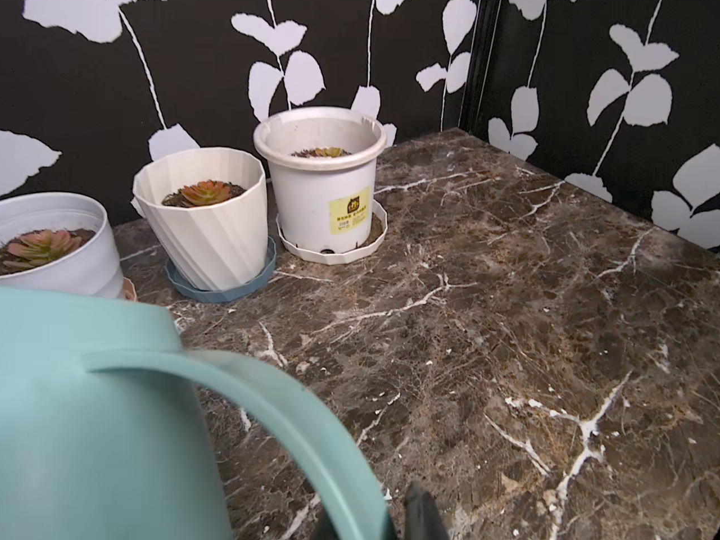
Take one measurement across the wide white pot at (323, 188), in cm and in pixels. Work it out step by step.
Real size: about 19.8 cm
Opposite edges: (311, 250), (322, 106)
Apparent size = sqrt((322 - 311)^2 + (250 - 106)^2) = 144 px
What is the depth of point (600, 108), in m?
0.716
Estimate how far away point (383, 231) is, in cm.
57.5
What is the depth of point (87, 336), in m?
0.082
